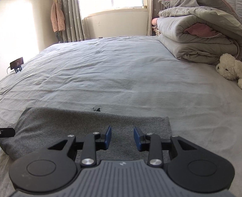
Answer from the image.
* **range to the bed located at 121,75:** 38cm
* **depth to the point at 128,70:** 40cm
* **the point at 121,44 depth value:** 80cm
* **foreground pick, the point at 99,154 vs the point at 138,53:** the point at 99,154
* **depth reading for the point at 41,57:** 90cm
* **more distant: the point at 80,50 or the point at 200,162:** the point at 80,50
